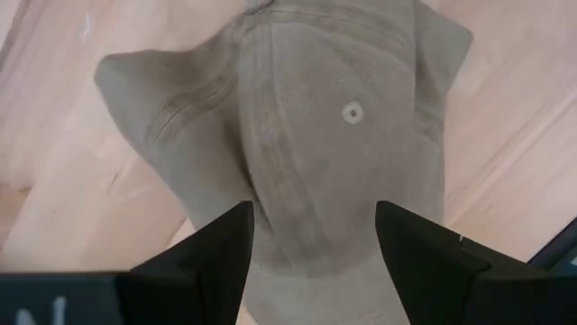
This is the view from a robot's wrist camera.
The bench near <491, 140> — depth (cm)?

about 17.2 centimetres

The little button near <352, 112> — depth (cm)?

about 12.8 centimetres

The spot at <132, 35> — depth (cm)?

about 16.0 centimetres

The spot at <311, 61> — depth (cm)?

about 12.3 centimetres

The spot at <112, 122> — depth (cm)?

about 17.3 centimetres

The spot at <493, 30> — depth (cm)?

about 15.6 centimetres

